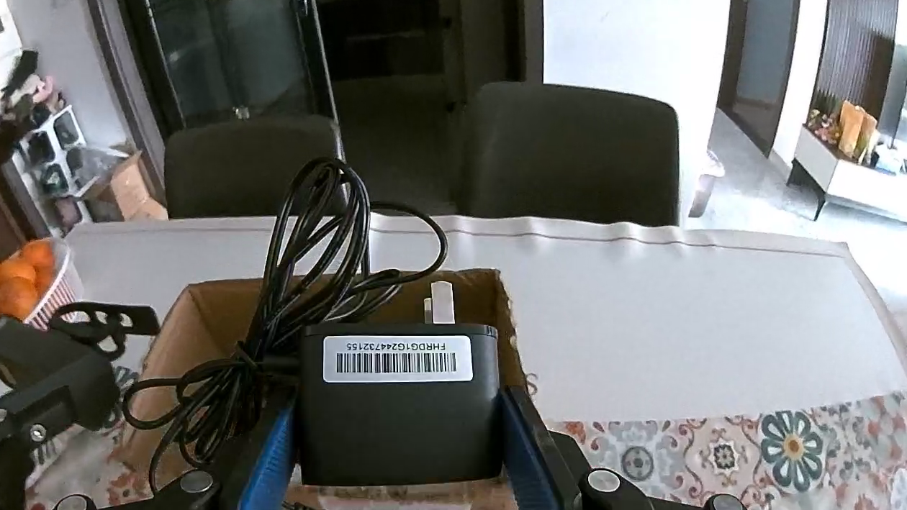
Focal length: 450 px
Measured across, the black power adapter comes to 4.9 centimetres.
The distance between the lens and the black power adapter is 10.4 centimetres.
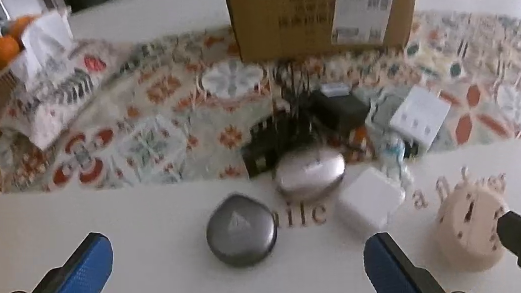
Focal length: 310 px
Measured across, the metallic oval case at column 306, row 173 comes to 6.1 centimetres.
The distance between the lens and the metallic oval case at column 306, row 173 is 24.4 centimetres.
